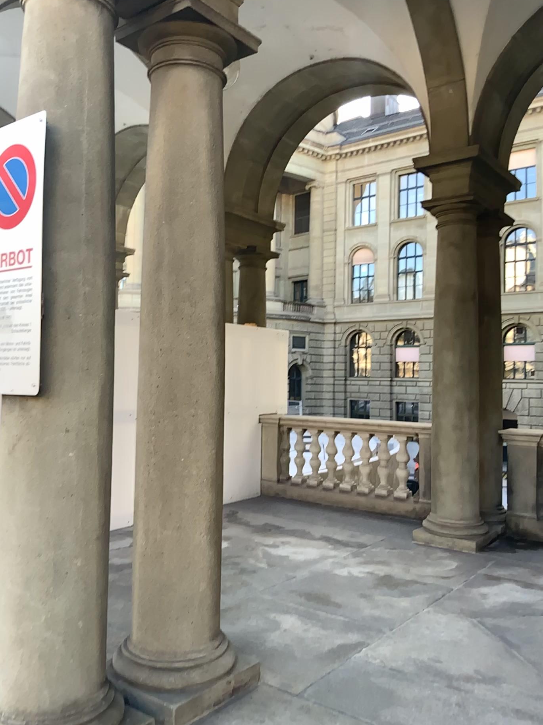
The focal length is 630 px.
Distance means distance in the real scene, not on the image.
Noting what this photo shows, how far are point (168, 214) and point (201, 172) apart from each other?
9.5 inches

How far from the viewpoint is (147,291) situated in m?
2.97

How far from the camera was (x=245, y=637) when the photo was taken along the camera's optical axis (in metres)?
3.45

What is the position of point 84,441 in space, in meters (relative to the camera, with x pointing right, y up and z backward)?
(-0.69, -0.29, -2.35)

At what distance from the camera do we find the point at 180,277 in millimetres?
2867

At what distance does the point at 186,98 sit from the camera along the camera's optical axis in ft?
9.48

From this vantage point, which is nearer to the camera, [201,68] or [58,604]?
[58,604]

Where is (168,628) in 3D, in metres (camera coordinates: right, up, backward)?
(-0.46, -1.18, -2.84)

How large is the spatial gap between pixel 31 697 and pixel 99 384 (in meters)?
1.14

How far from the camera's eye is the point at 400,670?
3.13 m

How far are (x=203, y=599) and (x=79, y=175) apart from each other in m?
1.90

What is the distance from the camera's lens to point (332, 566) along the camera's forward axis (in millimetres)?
4753

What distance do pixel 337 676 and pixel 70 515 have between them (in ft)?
5.19

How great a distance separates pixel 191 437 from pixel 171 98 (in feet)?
5.13

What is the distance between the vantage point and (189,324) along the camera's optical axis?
9.34ft

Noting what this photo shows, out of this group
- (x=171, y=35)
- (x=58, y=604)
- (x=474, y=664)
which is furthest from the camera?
(x=474, y=664)

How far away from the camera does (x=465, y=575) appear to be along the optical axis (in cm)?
464

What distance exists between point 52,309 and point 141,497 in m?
1.03

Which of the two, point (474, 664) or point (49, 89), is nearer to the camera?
point (49, 89)

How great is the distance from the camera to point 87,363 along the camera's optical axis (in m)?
2.37

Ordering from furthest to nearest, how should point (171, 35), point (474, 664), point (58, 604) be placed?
point (474, 664) > point (171, 35) > point (58, 604)

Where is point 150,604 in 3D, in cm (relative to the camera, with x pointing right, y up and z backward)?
(-54, -109, -285)
